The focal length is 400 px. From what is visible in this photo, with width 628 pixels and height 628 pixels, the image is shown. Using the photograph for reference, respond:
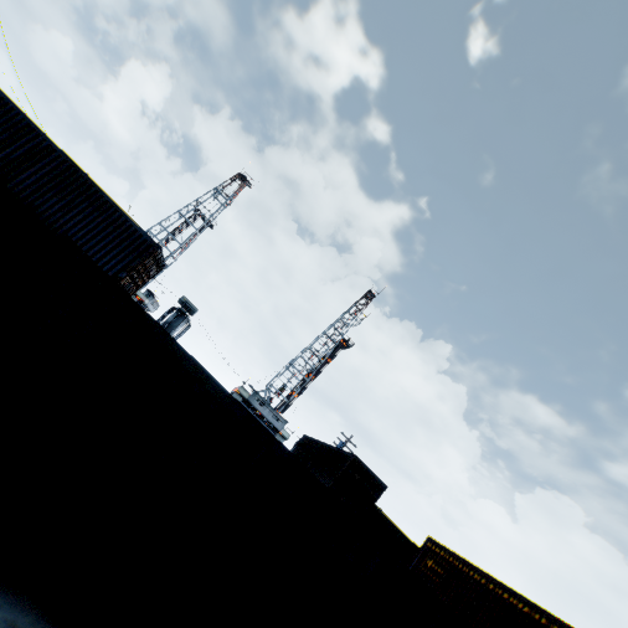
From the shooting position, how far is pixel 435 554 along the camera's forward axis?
74.0 feet

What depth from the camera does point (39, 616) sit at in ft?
12.8

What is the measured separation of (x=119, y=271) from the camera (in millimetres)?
17142

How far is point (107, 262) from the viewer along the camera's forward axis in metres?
17.1

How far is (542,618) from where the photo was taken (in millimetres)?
15488

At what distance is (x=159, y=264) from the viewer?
63.5 feet

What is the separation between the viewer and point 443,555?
22.0 m

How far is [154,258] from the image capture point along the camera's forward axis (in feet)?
60.1
